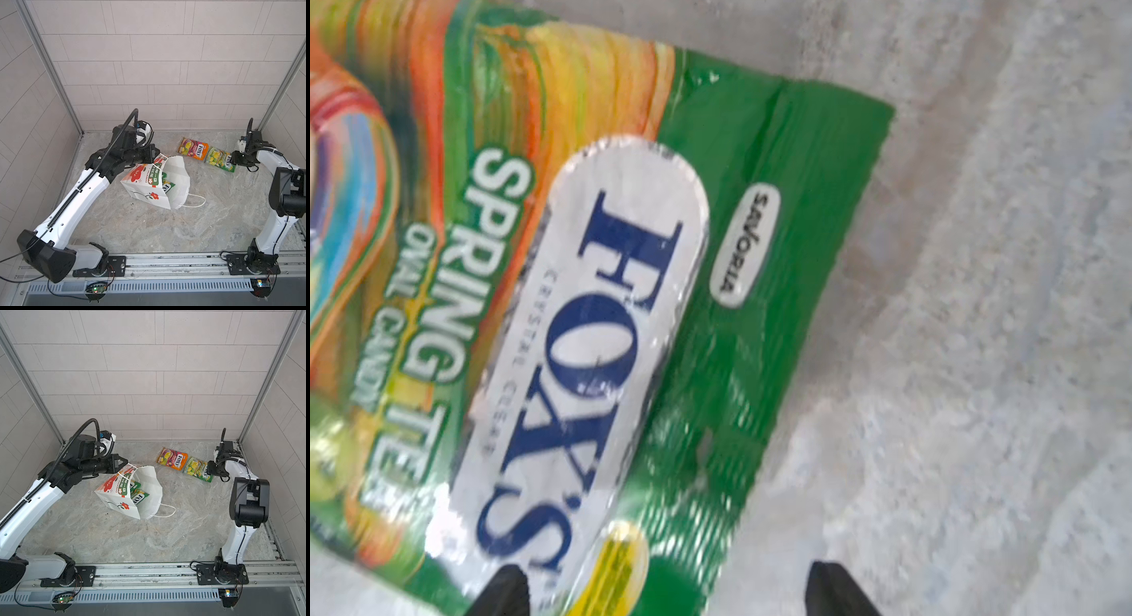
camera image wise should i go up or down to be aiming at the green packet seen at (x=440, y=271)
up

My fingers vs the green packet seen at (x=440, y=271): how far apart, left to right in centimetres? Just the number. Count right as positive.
-4.4

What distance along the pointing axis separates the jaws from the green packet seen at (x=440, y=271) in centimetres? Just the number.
3.8

